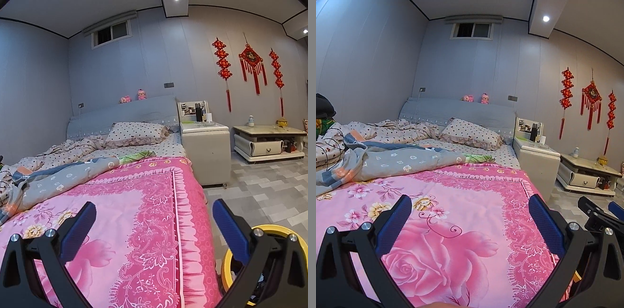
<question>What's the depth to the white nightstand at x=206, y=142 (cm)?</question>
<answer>roughly 126 centimetres</answer>
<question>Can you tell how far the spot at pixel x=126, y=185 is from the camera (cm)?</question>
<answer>roughly 65 centimetres</answer>
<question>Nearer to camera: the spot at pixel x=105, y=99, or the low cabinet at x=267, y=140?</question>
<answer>the low cabinet at x=267, y=140</answer>
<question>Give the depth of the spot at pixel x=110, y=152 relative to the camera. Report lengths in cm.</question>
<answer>roughly 156 centimetres</answer>
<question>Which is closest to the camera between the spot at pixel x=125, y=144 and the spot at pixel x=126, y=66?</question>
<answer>the spot at pixel x=125, y=144</answer>
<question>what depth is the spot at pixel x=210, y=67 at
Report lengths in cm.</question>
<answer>roughly 202 centimetres</answer>
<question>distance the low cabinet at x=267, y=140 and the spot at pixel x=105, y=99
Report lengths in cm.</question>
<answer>roughly 278 centimetres</answer>
